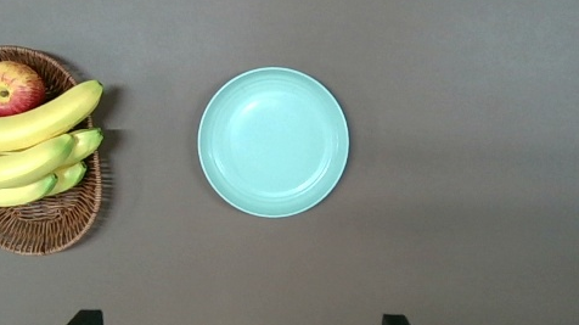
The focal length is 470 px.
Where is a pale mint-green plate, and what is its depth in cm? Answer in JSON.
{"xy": [271, 143], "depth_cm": 64.1}
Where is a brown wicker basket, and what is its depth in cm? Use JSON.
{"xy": [39, 227], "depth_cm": 65.7}
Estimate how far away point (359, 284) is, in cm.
67.7
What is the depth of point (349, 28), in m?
0.621
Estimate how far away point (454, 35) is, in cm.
62.1
